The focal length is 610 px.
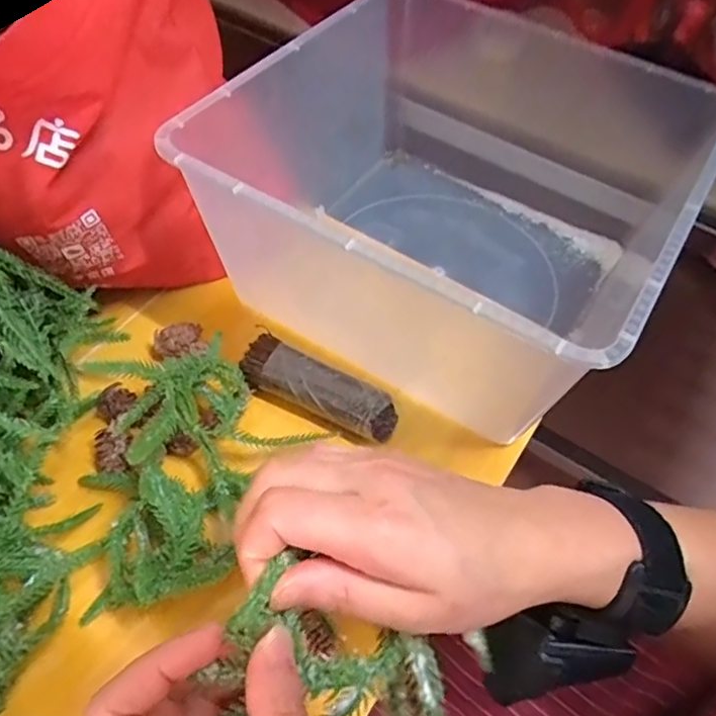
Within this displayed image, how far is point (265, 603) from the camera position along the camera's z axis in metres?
0.210

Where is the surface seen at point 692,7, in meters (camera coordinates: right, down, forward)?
(0.304, -0.318, 0.556)

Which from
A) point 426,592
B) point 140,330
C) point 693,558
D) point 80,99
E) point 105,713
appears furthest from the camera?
point 140,330

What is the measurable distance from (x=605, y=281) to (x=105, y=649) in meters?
0.454

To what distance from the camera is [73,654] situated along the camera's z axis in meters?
0.354

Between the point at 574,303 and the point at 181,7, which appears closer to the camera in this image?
the point at 181,7

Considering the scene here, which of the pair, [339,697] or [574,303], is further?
[574,303]

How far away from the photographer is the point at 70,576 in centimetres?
35.8

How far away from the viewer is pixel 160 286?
47.9 cm

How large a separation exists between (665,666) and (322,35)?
0.491m

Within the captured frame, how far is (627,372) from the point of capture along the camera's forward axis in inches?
37.38

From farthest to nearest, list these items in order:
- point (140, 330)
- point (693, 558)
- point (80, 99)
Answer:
1. point (140, 330)
2. point (80, 99)
3. point (693, 558)

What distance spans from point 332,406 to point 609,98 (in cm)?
34.7

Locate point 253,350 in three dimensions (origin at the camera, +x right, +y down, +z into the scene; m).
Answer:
(-0.072, -0.005, 0.427)

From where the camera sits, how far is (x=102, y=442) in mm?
391

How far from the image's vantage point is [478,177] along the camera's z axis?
0.590 meters

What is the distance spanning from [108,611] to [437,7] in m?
0.509

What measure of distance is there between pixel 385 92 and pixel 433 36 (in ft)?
0.213

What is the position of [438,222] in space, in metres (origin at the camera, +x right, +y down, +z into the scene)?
(0.073, -0.121, 0.551)

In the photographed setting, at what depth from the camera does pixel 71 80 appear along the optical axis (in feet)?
1.078

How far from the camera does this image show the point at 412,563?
20.9 centimetres

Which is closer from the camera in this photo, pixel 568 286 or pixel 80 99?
pixel 80 99

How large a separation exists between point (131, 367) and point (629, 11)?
0.594m
